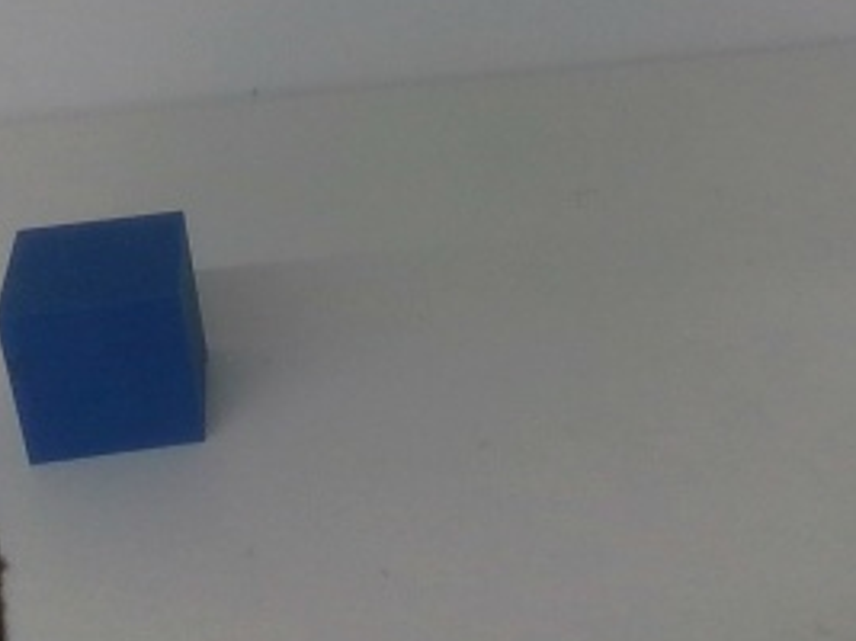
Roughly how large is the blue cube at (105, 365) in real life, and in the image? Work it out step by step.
Actual span: about 6.8 cm
Edges: (86, 224), (117, 452)
Span in the image = sqrt((117 - 86)^2 + (452 - 224)^2) = 230 px
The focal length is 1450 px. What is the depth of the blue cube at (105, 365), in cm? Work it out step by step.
Distance = focal length * actual span / span in the image = 1450 * 6.8 / 230 = 42.9 cm
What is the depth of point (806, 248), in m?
0.494
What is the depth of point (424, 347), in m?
0.459
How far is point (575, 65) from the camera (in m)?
0.643
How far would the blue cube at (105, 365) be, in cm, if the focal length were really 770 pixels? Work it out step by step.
Distance = focal length * actual span / span in the image = 770 * 6.8 / 230 = 22.8 cm
